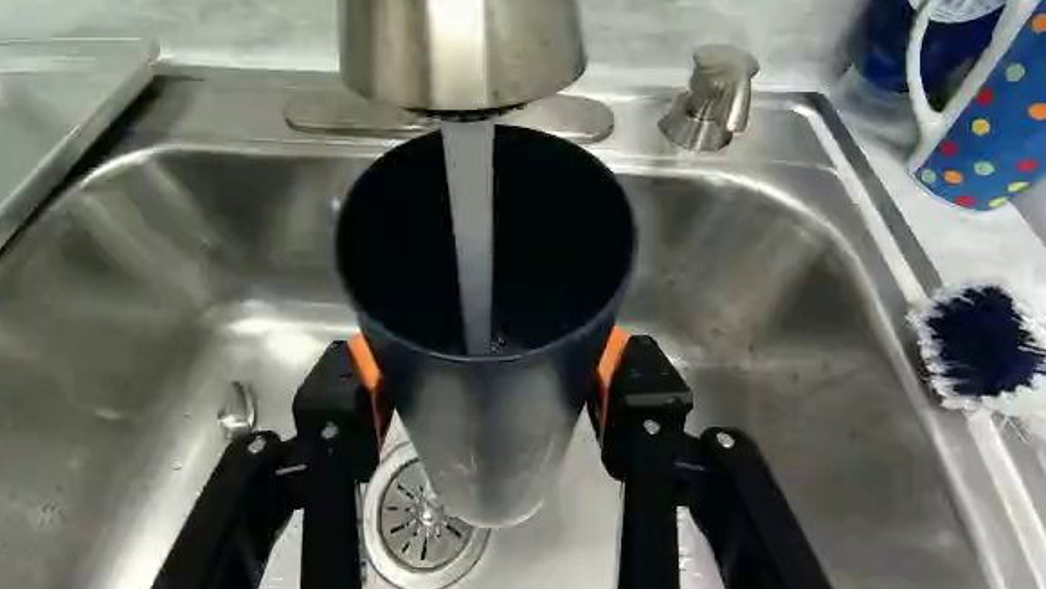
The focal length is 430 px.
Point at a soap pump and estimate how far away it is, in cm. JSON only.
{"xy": [717, 96], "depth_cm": 29.2}
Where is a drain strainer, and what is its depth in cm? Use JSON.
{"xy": [423, 517], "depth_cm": 37.0}
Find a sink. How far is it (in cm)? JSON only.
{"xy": [58, 280], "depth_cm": 29.5}
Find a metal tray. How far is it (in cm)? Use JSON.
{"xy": [4, 146], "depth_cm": 32.5}
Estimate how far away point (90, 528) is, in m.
0.327
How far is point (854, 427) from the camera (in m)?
0.244
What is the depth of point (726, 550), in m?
0.108
